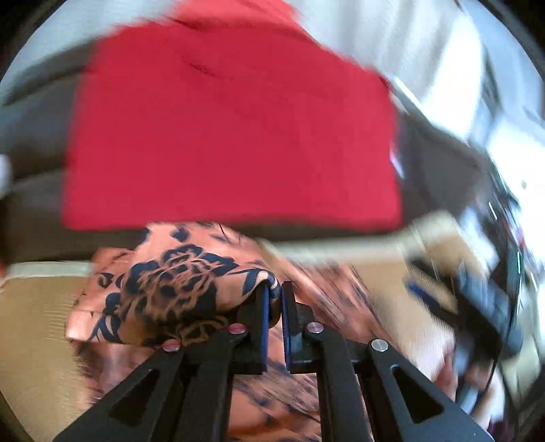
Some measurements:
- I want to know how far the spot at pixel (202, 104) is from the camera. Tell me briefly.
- The spot at pixel (202, 104) appears at a camera distance of 30.9 cm.
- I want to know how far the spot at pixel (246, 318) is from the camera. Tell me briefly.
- The spot at pixel (246, 318) appears at a camera distance of 8.3 cm.
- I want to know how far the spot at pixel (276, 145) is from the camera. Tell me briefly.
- The spot at pixel (276, 145) appears at a camera distance of 37.4 cm.
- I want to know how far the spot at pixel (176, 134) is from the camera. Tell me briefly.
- The spot at pixel (176, 134) appears at a camera distance of 30.4 cm.
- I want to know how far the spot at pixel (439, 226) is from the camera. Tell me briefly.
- The spot at pixel (439, 226) appears at a camera distance of 56.9 cm.
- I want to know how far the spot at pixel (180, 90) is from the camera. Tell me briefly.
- The spot at pixel (180, 90) appears at a camera distance of 28.8 cm.
